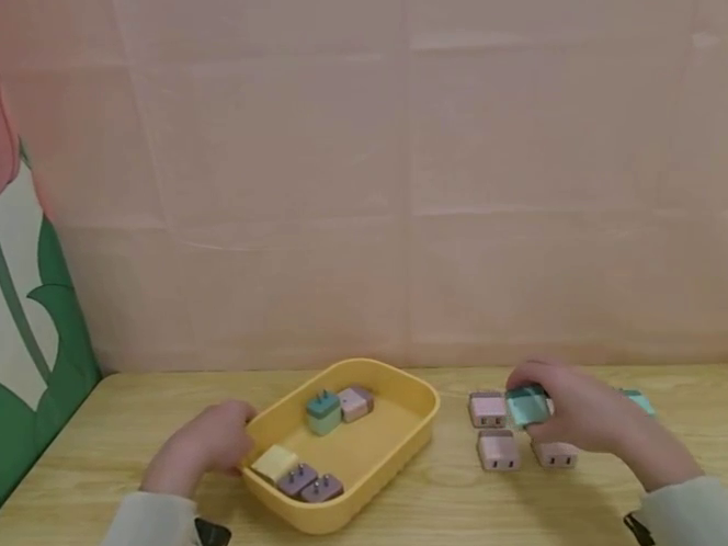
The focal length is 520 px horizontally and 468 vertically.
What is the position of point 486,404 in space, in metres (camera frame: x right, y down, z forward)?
(0.162, 0.191, 0.701)

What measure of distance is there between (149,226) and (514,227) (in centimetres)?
48.8

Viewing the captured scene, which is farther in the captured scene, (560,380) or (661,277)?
(661,277)

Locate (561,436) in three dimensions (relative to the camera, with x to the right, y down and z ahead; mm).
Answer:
(189, 173, 512)

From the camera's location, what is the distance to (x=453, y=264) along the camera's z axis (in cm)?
72.3

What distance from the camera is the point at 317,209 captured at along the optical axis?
2.229 ft

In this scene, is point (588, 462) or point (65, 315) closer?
point (588, 462)

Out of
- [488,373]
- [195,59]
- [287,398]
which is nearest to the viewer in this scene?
[195,59]

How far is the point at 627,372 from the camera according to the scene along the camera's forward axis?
2.522ft

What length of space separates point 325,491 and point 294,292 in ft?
0.987

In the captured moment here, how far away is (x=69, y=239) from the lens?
2.357ft

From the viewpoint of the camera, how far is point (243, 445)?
1.785 ft

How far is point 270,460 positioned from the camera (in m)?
0.613

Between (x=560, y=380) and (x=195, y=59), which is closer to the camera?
(x=560, y=380)

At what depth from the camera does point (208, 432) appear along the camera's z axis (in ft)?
1.645

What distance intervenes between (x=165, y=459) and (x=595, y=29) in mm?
663

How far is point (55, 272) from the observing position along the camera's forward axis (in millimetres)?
713

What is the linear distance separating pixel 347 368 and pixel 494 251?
26.6cm

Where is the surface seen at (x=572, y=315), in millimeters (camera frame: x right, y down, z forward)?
(303, 68, 765)

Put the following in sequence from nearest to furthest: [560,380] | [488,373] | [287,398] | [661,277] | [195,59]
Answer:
[560,380] < [195,59] < [287,398] < [661,277] < [488,373]

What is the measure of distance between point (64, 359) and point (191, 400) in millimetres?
185

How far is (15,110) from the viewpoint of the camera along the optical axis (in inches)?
24.89

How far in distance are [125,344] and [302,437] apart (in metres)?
0.338
